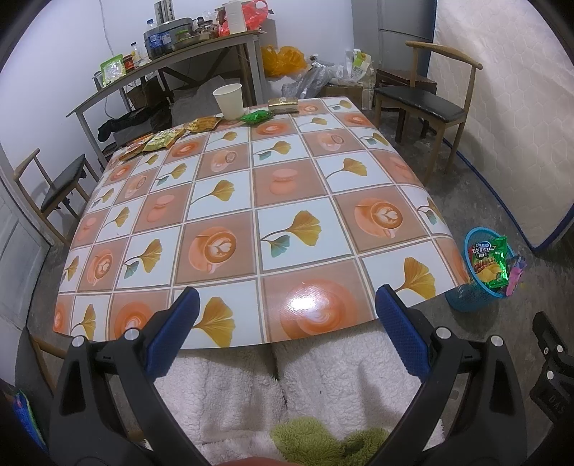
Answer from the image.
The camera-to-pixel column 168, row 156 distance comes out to 424 millimetres.
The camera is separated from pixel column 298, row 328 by 176 millimetres.
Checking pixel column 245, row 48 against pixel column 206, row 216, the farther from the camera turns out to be pixel column 245, row 48.
